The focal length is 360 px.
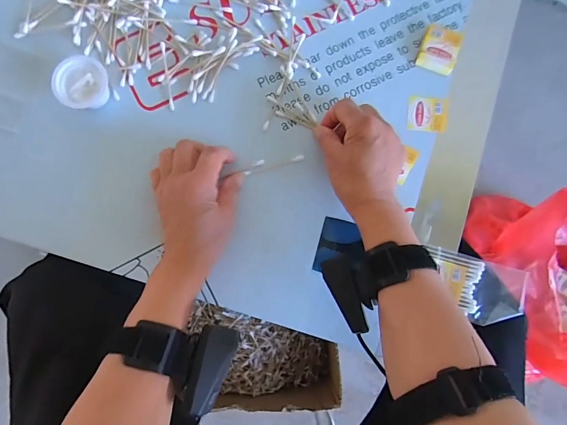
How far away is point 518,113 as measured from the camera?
1039mm

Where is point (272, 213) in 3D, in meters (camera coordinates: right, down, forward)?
(-0.012, 0.002, 0.387)

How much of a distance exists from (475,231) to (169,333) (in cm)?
72.1

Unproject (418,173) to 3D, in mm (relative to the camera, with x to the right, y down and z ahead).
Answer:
(149, -43, 393)

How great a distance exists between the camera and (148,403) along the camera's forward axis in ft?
0.885

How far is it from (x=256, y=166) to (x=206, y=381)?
0.213m

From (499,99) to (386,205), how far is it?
0.993 meters

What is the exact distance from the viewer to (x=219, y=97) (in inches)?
15.42

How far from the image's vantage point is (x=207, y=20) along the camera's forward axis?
0.403 meters

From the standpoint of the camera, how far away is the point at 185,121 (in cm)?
38.6

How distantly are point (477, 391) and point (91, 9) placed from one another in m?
0.501

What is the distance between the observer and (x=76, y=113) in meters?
0.379

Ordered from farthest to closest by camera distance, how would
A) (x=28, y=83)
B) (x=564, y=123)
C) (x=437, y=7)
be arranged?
(x=564, y=123)
(x=437, y=7)
(x=28, y=83)

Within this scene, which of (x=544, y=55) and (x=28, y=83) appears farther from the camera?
(x=544, y=55)

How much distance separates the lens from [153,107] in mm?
391

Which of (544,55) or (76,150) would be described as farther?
(544,55)

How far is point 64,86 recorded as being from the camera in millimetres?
365

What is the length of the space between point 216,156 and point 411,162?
213 millimetres

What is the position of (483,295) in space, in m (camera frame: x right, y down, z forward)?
(0.208, 0.087, 0.371)

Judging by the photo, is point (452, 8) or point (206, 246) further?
point (452, 8)

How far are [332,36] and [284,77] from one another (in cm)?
7.5

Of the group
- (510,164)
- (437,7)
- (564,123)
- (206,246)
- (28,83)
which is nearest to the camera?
(206,246)

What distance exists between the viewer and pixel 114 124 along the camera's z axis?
38.5 cm
